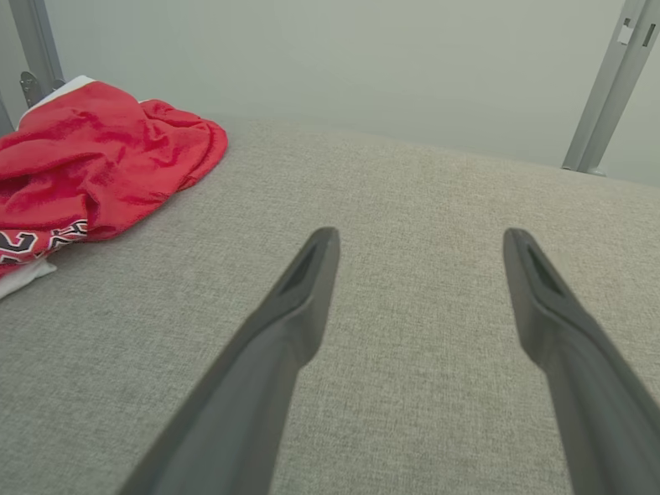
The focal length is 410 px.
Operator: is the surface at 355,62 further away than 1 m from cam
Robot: No
